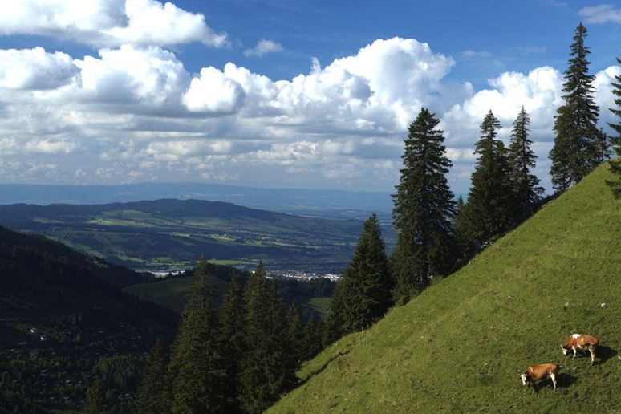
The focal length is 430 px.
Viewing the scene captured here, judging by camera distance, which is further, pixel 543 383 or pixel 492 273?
pixel 492 273

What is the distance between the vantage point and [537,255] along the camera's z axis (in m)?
35.8

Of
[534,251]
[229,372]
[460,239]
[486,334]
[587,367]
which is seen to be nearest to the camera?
[587,367]

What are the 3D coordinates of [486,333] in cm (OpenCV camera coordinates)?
(1209, 867, 2938)

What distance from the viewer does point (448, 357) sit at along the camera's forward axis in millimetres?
29451

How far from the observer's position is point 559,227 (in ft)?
156

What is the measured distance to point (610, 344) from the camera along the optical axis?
922 inches

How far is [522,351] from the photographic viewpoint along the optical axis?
26051 millimetres

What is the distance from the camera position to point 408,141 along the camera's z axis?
55.7 m

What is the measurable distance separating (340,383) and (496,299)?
17010 mm

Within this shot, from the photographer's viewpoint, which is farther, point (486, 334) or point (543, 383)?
point (486, 334)

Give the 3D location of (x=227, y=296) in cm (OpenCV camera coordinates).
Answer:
(-1113, 1201, 5810)

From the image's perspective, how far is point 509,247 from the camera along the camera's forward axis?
49545mm

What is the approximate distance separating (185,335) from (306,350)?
25.3 metres

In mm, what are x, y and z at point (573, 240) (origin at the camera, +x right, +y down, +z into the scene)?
(21104, 2674, 34273)

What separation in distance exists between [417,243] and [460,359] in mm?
28087

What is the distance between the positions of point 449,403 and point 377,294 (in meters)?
38.0

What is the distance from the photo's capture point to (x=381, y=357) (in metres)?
42.5

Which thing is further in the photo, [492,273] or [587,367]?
[492,273]

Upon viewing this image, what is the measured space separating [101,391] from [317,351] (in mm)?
36829

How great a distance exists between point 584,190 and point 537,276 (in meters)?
27.3

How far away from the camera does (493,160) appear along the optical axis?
203 ft

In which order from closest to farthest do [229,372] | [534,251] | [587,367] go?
[587,367], [534,251], [229,372]
